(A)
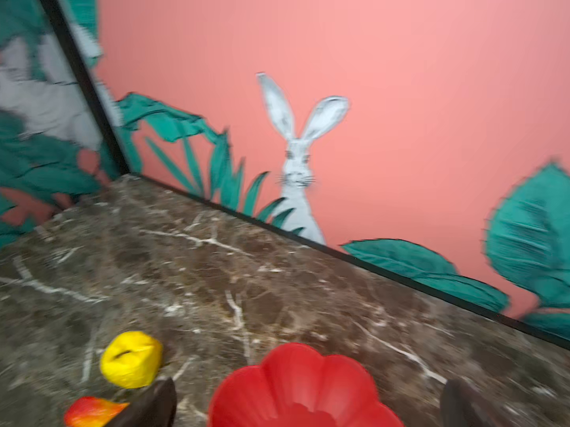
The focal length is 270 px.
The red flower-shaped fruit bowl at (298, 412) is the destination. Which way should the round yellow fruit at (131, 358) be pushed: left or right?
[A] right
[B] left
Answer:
A
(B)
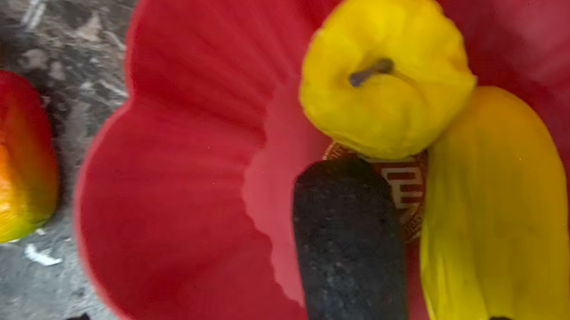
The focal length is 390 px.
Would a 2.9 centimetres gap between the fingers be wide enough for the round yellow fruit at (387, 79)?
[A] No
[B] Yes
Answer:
A
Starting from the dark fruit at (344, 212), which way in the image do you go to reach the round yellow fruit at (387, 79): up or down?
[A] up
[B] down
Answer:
A
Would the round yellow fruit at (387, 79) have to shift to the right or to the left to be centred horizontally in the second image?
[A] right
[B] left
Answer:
B
